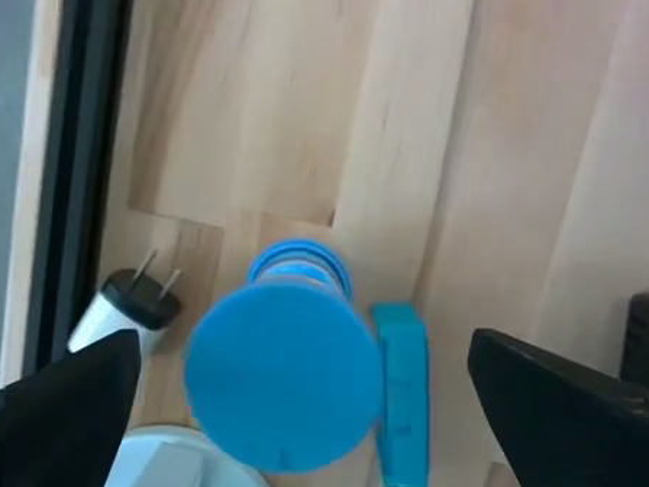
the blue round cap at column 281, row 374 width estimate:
4 cm
